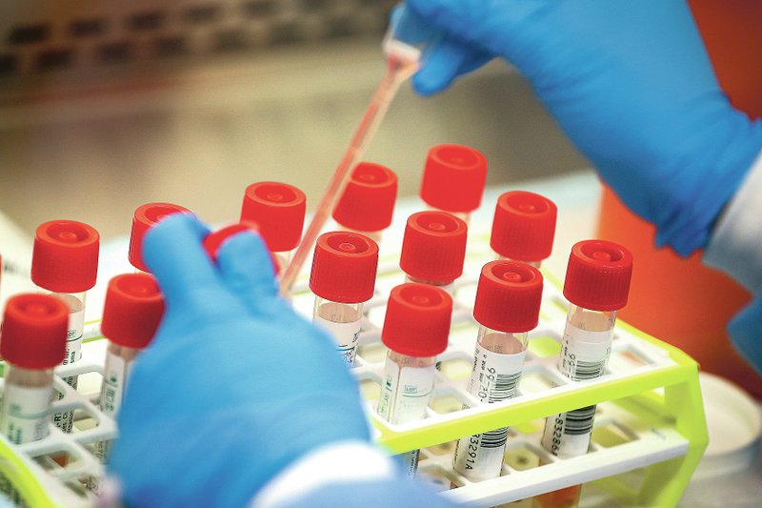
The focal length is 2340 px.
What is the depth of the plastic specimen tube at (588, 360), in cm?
65.4
